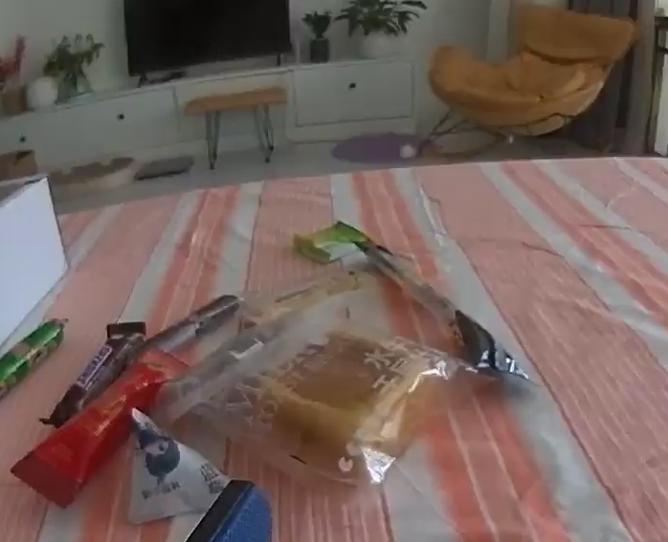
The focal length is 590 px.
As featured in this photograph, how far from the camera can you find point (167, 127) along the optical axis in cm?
284.3

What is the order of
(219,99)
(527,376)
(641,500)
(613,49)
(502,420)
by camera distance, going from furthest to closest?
(219,99) → (613,49) → (527,376) → (502,420) → (641,500)

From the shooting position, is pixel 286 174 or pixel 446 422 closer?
pixel 446 422

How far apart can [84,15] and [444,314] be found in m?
3.068

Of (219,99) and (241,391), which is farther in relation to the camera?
(219,99)

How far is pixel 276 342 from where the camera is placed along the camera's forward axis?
31.4 centimetres

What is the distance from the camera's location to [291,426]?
0.270 m

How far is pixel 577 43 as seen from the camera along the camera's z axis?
2.257 meters

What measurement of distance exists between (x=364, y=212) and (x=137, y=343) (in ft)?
0.965

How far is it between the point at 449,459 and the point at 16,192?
0.439 m

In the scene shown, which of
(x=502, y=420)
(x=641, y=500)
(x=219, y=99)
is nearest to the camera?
(x=641, y=500)

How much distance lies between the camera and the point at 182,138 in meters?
2.871

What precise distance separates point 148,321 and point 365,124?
2582 millimetres

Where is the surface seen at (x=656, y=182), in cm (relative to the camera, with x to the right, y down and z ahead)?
(40.3, -12.2, 66.6)

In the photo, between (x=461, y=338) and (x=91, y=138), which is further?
(x=91, y=138)

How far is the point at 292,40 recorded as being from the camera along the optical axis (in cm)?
286.6

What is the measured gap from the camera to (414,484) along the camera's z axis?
11.02 inches

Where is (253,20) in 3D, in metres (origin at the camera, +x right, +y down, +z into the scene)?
(-0.459, -1.255, 2.797)

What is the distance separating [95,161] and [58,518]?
9.555ft

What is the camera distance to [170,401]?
30.7 centimetres

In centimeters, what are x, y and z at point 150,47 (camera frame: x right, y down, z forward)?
(-99.1, -114.3, 281.2)

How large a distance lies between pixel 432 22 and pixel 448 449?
2930 millimetres

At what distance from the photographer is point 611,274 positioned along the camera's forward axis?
1.493 ft
